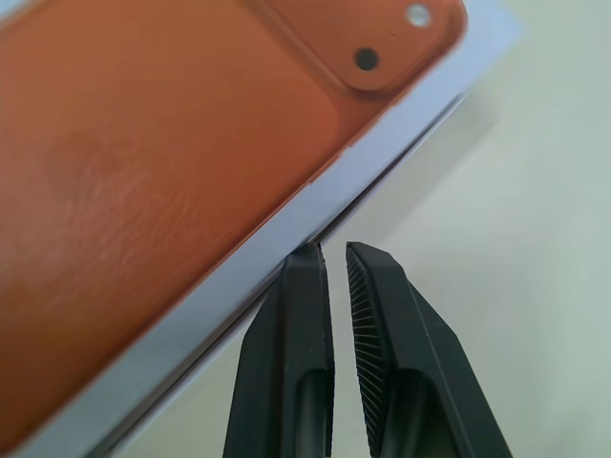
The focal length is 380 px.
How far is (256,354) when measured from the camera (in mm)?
64

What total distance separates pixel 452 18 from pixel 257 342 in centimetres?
9.1

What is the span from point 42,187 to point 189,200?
0.110 ft

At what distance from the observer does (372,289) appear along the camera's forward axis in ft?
0.234

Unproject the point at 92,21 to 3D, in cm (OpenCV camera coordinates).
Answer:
(-5.1, -5.0, 9.0)

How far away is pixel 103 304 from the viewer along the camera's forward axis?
3.36 inches

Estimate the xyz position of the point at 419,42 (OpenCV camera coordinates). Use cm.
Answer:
(3.1, -4.9, 9.7)

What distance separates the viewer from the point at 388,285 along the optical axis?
7.2cm

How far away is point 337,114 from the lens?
100 mm

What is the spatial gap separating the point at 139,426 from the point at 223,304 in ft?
0.114

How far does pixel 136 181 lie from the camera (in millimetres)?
90

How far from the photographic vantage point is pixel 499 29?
0.317ft

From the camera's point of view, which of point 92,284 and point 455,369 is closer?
point 455,369

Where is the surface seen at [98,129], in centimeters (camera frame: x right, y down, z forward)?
(-4.8, -2.4, 8.8)

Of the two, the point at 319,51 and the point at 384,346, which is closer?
the point at 384,346

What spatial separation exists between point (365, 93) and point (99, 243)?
0.252 feet

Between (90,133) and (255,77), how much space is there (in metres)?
0.043

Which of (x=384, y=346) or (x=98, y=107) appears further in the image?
(x=98, y=107)

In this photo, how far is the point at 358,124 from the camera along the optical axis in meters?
0.100

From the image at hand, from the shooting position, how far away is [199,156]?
3.68 inches
